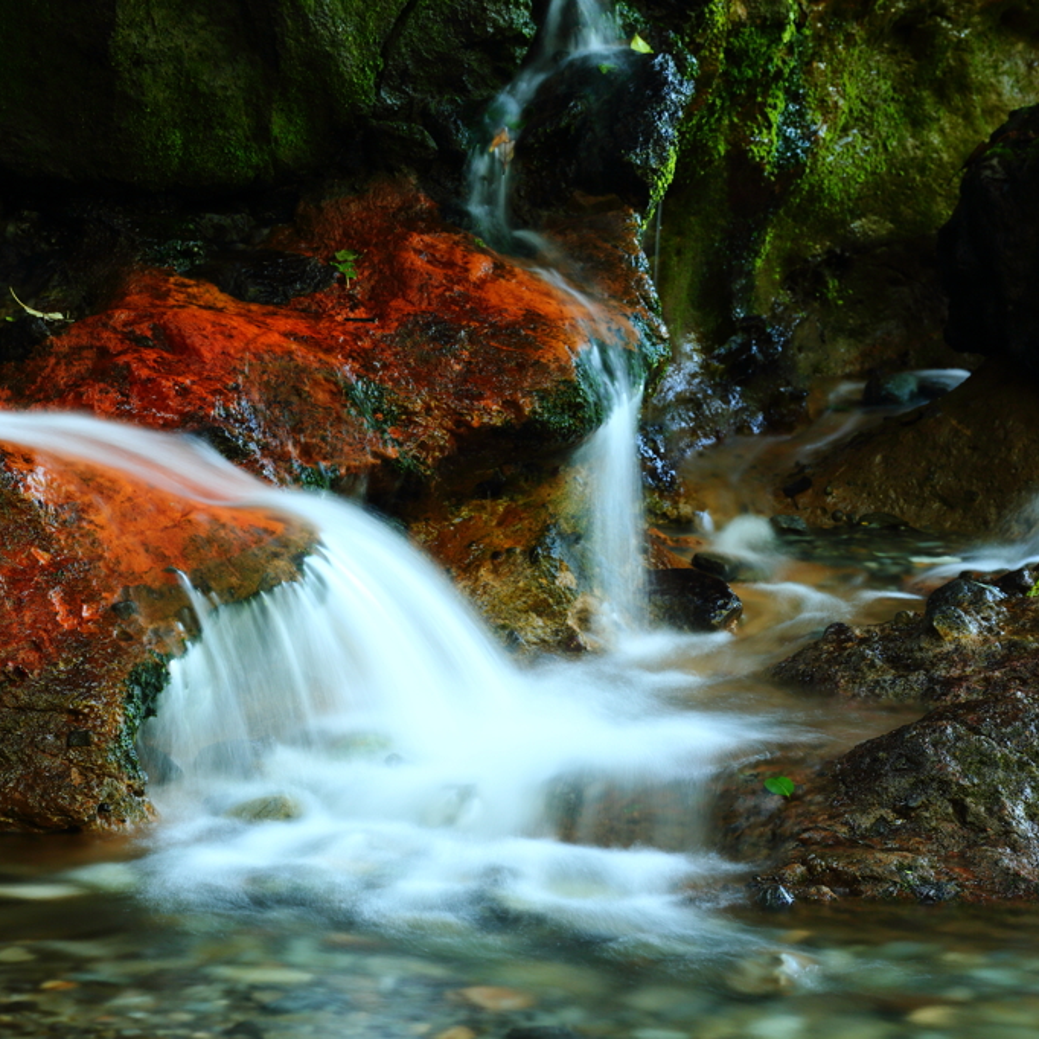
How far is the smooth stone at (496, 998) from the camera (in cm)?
215.3
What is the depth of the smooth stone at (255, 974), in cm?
222.7
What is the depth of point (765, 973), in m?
2.27
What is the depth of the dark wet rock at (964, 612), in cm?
448.8
